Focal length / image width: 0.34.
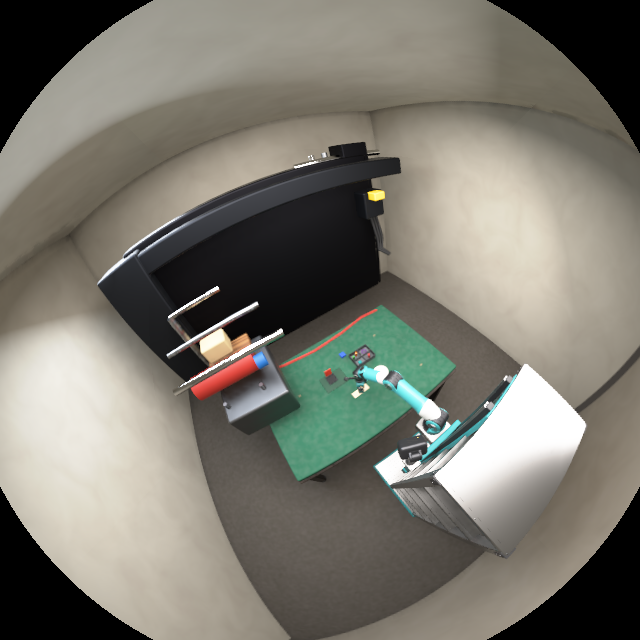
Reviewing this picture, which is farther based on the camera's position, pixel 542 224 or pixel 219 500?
pixel 219 500

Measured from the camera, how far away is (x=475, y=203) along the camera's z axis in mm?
1657

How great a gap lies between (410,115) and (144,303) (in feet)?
10.590

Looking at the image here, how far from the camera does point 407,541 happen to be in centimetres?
109.4

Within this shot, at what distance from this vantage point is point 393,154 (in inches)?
85.85

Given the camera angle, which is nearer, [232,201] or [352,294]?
[232,201]

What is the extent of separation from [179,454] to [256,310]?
185.2 cm

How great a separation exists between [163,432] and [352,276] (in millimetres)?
2680

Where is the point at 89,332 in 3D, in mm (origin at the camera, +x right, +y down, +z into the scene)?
(-2183, 118, 1220)

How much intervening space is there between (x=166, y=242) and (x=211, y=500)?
258.5 cm

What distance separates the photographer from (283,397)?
139.1 cm

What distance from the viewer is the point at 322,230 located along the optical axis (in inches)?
69.23

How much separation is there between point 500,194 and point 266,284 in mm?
2425

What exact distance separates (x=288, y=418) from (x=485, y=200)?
2765mm

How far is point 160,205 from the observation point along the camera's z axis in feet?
5.263

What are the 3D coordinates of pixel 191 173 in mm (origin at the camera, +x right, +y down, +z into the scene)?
(-1316, -1500, 1595)

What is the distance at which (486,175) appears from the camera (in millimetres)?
1344

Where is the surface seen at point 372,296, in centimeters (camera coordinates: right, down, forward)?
(84.9, -38.0, 343.5)

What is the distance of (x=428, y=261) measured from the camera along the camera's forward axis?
9.192 feet

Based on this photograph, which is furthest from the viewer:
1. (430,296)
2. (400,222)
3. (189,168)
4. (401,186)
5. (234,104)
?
(430,296)

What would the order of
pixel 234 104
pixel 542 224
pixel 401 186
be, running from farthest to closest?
pixel 401 186 > pixel 542 224 > pixel 234 104

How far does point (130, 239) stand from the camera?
5.216 ft

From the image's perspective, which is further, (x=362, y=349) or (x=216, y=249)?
(x=362, y=349)
